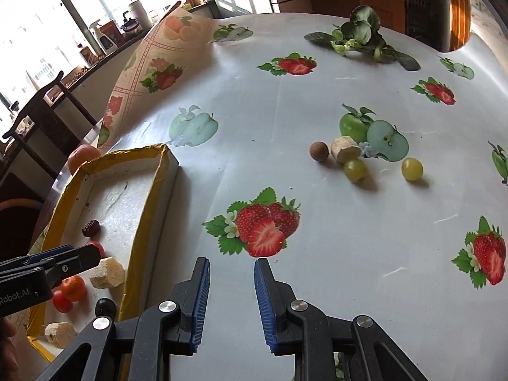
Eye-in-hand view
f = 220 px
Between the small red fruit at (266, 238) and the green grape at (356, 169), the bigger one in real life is the small red fruit.
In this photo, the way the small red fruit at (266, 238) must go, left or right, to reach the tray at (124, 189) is left.
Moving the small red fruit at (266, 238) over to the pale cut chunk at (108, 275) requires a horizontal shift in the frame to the left.
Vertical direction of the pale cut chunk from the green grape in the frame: down
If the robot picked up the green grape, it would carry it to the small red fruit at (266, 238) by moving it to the left in the frame.
